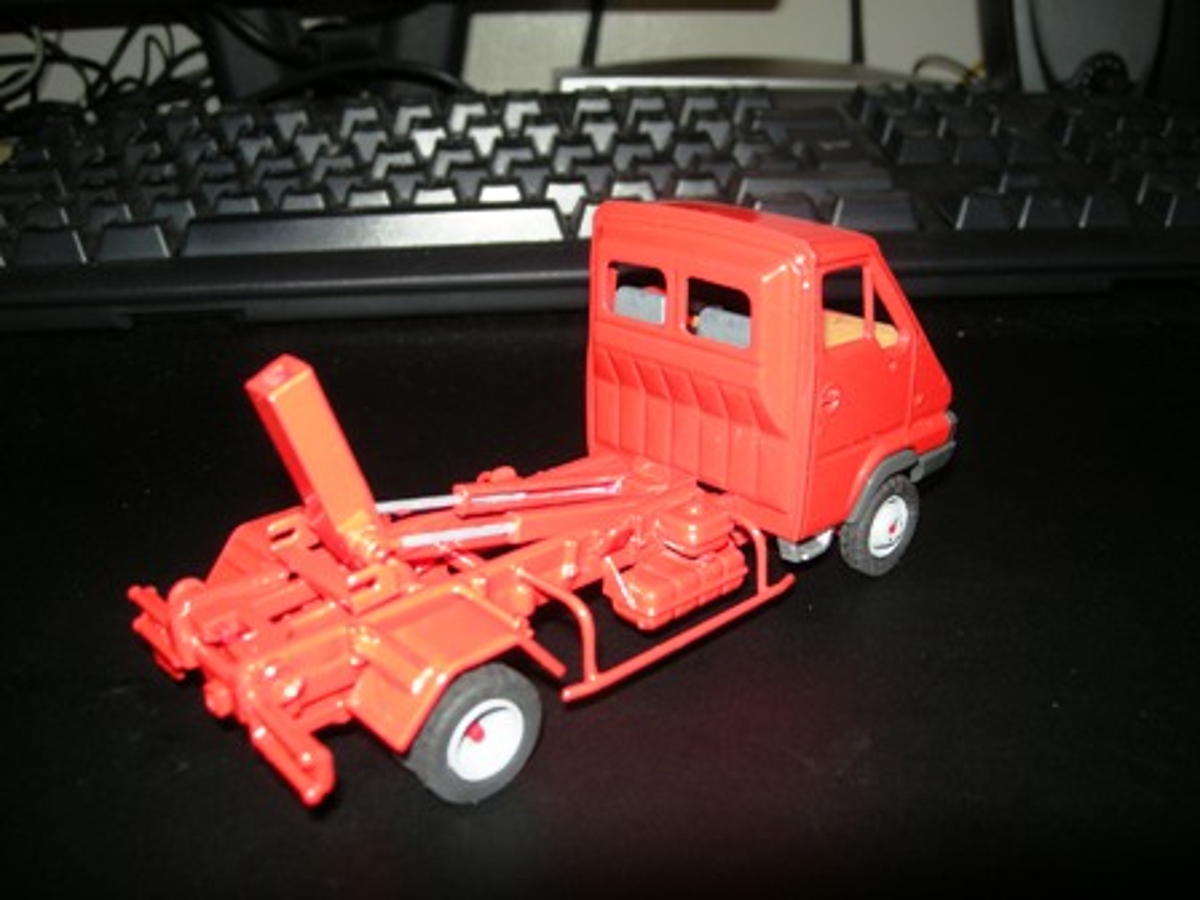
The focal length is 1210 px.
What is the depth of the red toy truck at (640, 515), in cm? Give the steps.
Edge pixels: (156, 664), (884, 253)
Physical span ≈ 11.3 cm
Span in pixels = √((884 - 156)² + (664 - 253)²) = 836 px
Distance = focal length · physical span / span in pixels = 1210 · 11.3 / 836 = 16.4 cm
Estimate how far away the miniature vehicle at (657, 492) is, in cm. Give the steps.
Edge pixels: (169, 674), (892, 268)
Physical span ≈ 11.2 cm
Span in pixels = √((892 - 169)² + (674 - 268)²) = 829 px
Distance = focal length · physical span / span in pixels = 1210 · 11.2 / 829 = 16.3 cm
